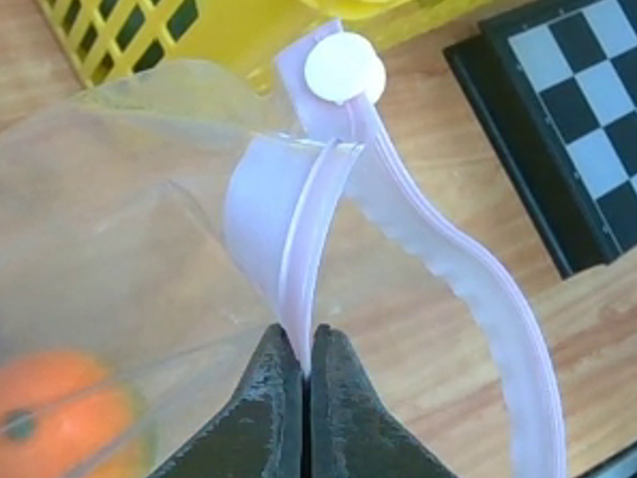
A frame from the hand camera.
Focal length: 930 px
**Depth reading at the spot at pixel [610, 153]?**
~55.3cm.

**Let me know how far beyond the spot at pixel [297, 449] the spot at pixel [573, 434] sits along the viewing direction.**
~42.9cm.

**Give me the depth of the spot at pixel [322, 106].**
~18.9cm.

**If I'm looking through this camera, how far away is the spot at pixel [320, 80]?**
~19.0cm.

